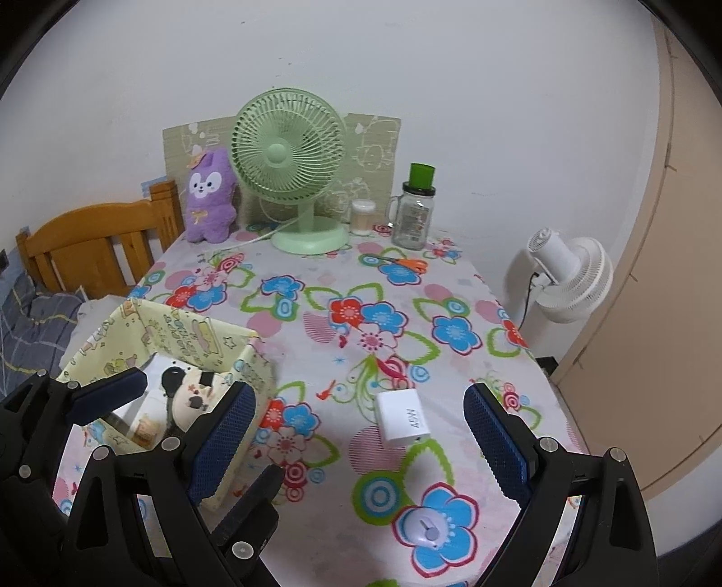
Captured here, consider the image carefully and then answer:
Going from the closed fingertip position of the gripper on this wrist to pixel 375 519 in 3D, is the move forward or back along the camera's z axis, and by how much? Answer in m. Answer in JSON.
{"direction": "forward", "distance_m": 0.068}

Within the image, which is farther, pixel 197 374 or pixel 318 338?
pixel 318 338

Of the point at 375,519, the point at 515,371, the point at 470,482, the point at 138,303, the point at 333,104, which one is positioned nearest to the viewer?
the point at 375,519

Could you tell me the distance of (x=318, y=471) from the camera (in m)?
0.231

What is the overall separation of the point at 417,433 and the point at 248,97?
2.320 feet

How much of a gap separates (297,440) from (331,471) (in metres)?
0.048

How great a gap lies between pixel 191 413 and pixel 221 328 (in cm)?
9.2

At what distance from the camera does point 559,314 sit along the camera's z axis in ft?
2.050

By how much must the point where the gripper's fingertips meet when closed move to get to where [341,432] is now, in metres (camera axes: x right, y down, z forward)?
(-0.019, 0.090, 0.138)

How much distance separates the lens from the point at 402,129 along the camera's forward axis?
54.9 cm

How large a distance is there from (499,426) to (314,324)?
12.81 inches

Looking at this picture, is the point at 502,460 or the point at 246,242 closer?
the point at 502,460

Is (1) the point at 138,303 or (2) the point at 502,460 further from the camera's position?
(1) the point at 138,303

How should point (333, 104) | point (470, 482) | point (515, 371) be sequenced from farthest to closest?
point (333, 104)
point (515, 371)
point (470, 482)

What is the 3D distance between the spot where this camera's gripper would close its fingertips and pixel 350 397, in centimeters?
18.4

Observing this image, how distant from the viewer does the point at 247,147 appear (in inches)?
15.24

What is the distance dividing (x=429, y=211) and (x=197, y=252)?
1.668 feet

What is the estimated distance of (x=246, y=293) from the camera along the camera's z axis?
425mm

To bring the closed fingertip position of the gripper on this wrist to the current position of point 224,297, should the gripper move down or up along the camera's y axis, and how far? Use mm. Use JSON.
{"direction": "up", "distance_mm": 56}

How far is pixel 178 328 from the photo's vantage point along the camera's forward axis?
252 millimetres

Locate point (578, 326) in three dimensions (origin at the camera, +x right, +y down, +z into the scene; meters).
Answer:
(1.057, 0.082, 1.031)

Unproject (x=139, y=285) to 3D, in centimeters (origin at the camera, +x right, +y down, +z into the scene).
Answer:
(-43.7, -4.8, 42.7)

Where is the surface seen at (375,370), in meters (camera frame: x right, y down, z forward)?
(0.021, 0.074, 0.333)

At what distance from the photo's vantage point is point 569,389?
1077 mm

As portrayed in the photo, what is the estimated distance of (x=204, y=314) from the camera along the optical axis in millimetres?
385

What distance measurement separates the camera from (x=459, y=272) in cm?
53.8

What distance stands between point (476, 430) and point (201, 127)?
748 mm
